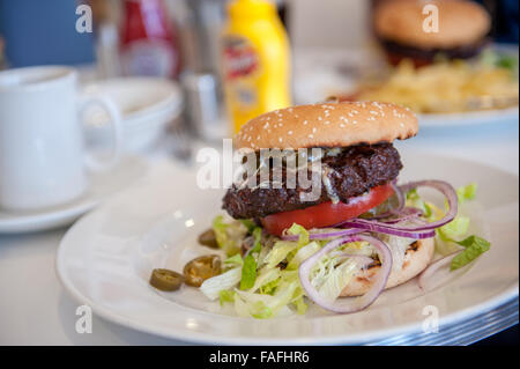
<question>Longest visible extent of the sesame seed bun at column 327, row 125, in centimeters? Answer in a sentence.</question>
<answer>The real-world length of the sesame seed bun at column 327, row 125 comes to approximately 10.9 cm.</answer>
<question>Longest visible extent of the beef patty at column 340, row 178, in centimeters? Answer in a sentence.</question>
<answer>The real-world length of the beef patty at column 340, row 178 comes to approximately 11.4 cm.</answer>
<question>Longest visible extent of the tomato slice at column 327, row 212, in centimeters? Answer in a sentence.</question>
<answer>The real-world length of the tomato slice at column 327, row 212 comes to approximately 8.5 cm.</answer>
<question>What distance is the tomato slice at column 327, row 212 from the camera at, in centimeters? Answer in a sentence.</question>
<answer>In camera coordinates, the tomato slice at column 327, row 212 has a depth of 53.3 cm.</answer>
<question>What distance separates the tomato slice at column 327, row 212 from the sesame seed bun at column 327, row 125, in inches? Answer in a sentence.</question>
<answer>The real-world distance between the tomato slice at column 327, row 212 and the sesame seed bun at column 327, row 125 is approximately 2.2 in.</answer>
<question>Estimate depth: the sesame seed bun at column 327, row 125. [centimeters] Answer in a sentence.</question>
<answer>The sesame seed bun at column 327, row 125 is at a depth of 51.3 cm.</answer>
